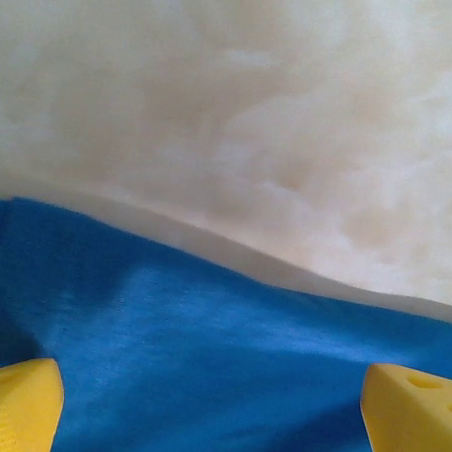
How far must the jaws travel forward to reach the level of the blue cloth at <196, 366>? 2.0 cm
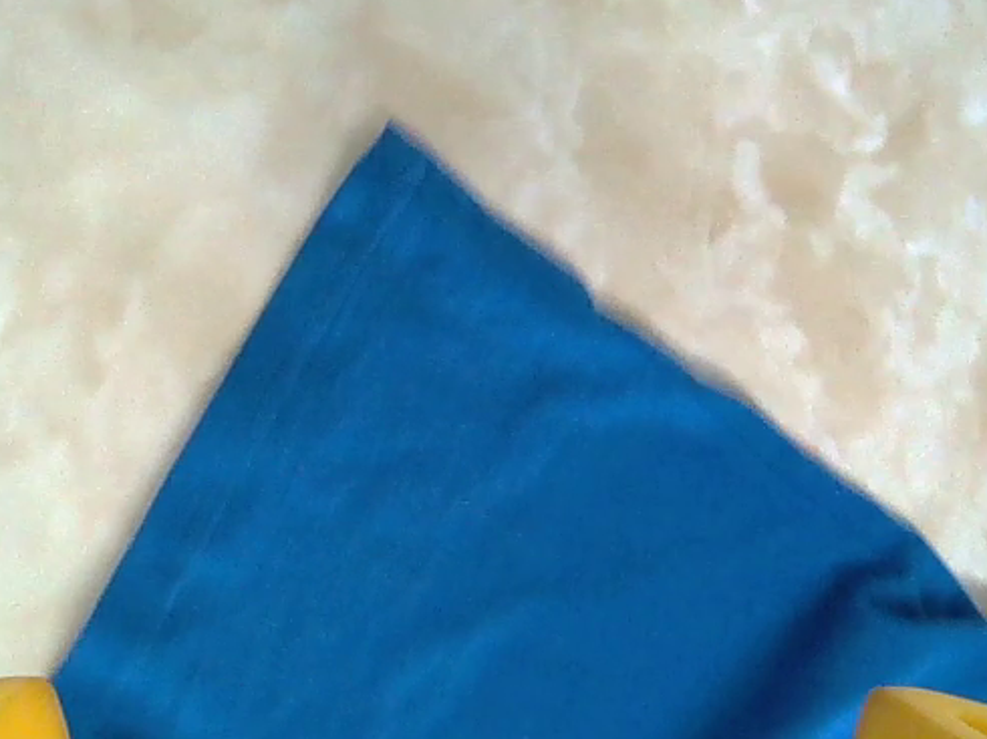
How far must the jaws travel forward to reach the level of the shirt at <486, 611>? 12.8 cm
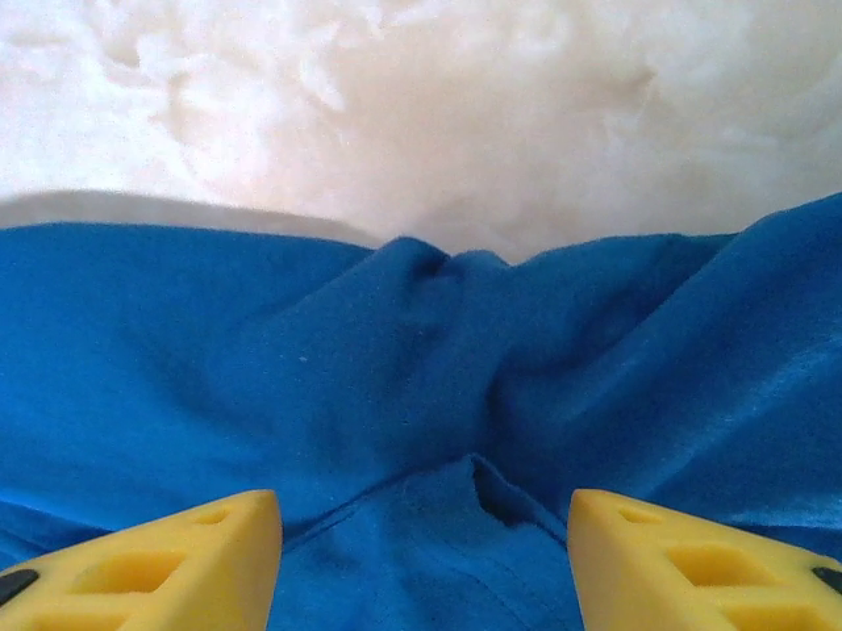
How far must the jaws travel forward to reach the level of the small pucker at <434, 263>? 5.3 cm
